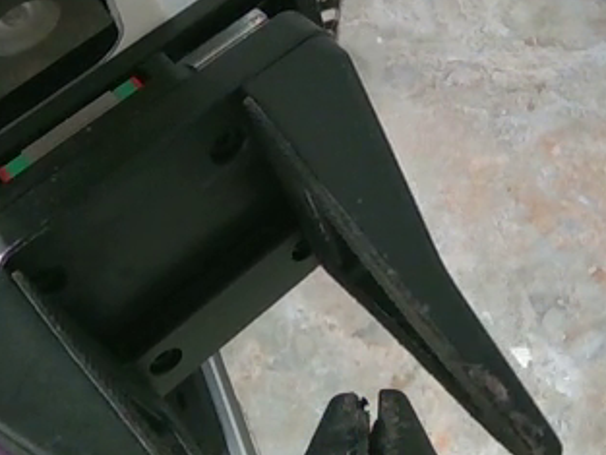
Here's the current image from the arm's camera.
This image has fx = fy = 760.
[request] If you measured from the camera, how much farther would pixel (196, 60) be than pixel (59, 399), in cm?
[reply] 2.6 cm.
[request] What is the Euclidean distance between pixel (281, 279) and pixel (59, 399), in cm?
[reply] 6.9 cm.
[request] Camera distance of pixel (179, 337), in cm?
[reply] 16.6 cm.
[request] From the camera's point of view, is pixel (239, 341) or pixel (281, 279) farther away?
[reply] Pixel (239, 341).
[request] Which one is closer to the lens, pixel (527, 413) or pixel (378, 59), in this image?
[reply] Pixel (527, 413).
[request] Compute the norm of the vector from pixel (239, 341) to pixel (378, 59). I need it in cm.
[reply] 21.1 cm.
